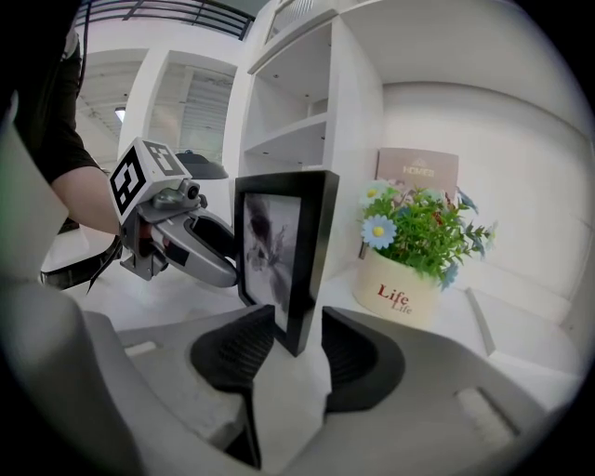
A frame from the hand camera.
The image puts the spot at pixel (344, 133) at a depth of 17cm.
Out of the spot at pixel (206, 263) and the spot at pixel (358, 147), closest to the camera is the spot at pixel (206, 263).
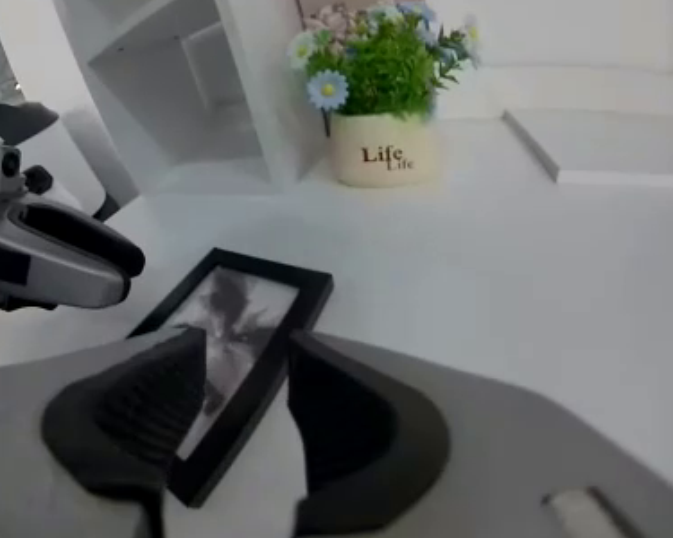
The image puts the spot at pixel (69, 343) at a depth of 17cm.
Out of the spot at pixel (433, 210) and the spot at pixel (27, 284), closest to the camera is the spot at pixel (27, 284).
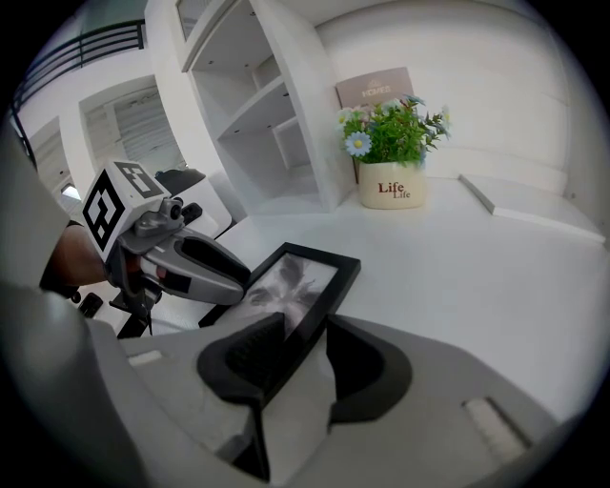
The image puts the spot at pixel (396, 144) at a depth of 17cm.
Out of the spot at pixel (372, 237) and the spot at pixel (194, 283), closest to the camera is the spot at pixel (194, 283).
